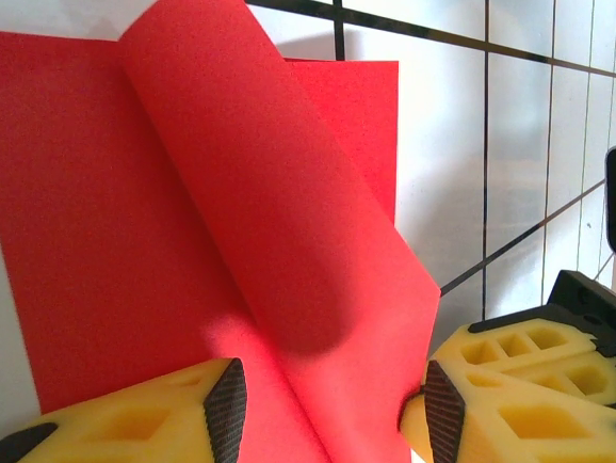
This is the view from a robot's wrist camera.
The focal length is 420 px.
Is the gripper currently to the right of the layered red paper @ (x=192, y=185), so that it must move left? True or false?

True.

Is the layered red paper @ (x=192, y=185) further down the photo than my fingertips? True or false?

False.

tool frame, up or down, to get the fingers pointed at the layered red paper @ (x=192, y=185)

up

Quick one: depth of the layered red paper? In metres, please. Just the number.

0.083

